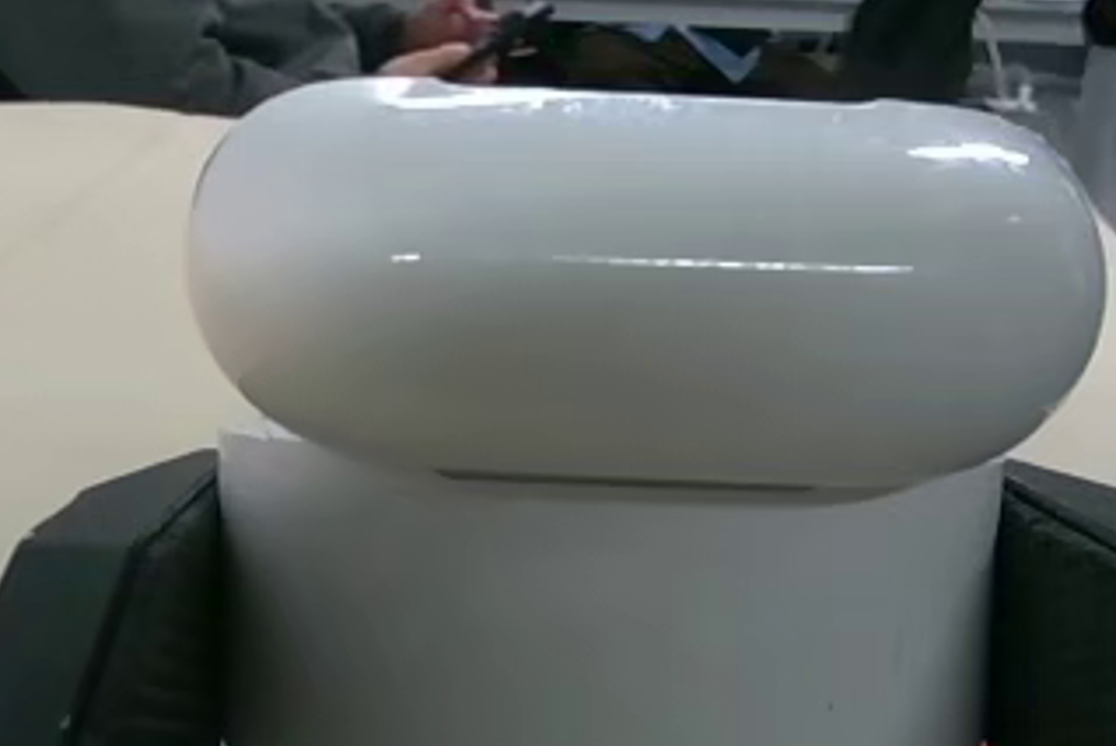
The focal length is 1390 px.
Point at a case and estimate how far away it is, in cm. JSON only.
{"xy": [641, 509], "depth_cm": 8.1}
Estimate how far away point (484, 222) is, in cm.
7.4
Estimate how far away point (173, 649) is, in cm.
8.1
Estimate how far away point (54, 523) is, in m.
0.086
